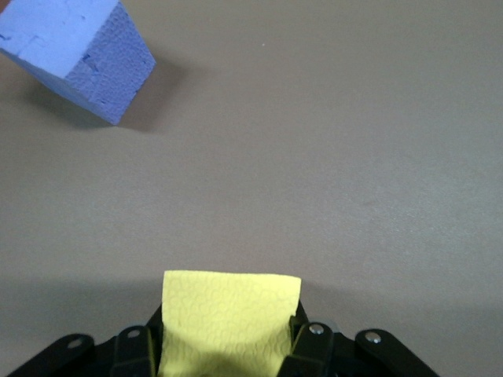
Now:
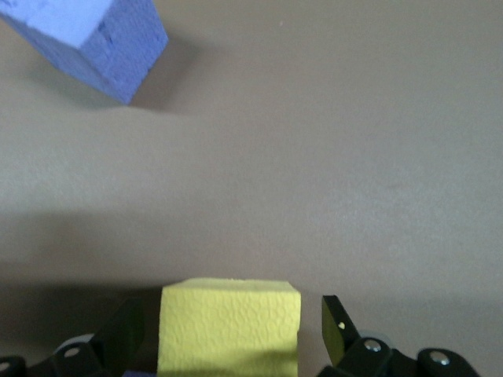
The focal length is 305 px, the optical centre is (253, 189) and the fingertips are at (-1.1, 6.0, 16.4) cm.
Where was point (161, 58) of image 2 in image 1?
[149, 80]
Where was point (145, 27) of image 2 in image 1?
[130, 54]
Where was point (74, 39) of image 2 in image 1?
[60, 70]
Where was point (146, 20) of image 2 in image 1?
[131, 47]
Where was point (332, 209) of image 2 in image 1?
[308, 225]
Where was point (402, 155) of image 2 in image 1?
[378, 172]
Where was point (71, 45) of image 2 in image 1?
[57, 75]
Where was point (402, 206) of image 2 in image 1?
[377, 222]
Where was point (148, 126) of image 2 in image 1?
[135, 145]
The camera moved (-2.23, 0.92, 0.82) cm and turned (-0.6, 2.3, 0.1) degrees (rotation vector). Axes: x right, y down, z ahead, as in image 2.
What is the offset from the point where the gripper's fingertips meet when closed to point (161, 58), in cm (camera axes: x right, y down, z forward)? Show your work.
Same point in image 1: (149, 80)
Lens distortion: small
Corrected for the turn = (149, 80) rotated by (0.6, -2.3, -0.1) degrees = (135, 75)
Parallax in x = 135 - 161 = -26 px
Pixels from centre = 135 - 253 = -118 px
Depth = (focal length × move right - pixels from centre × move ahead) / parallax = (305 × (-2.23) - (-118) × 0.82) / (-26) = (-680.15 - (-96.76)) / (-26) = -583.39 / (-26) = 22.4 cm
Right of the camera = (x - centre x) × depth / focal length = (161 - 253) × 22.4 / 305 = -6.8 cm
Down from the camera = (y - centre y) × depth / focal length = (58 - 189) × 22.4 / 305 = -9.6 cm
Offset = (right, down, depth) - fingertips = (-6.8, -9.6, 22.4) - (-1.1, 6.0, 16.4) = (-5.7, -15.6, 6.0) cm
Would closing now pinch that exact spot? no
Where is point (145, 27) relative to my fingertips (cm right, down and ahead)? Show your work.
Same point in image 1: (130, 54)
Lens distortion: small
Corrected for the turn = (130, 54) rotated by (0.6, -2.3, -0.1) degrees = (115, 48)
Parallax in x = 115 - 145 = -30 px
Pixels from centre = 115 - 253 = -138 px
Depth = (focal length × move right - pixels from centre × move ahead) / parallax = (305 × (-2.23) - (-138) × 0.82) / (-30) = (-680.15 - (-113.16)) / (-30) = -566.99 / (-30) = 18.9 cm
Right of the camera ≈ -6.8 cm
Down from the camera ≈ -10.2 cm
Offset = (right, down, depth) - fingertips = (-6.8, -10.2, 18.9) - (-1.1, 6.0, 16.4) = (-5.7, -16.2, 2.5) cm
Would closing now pinch that exact spot? no
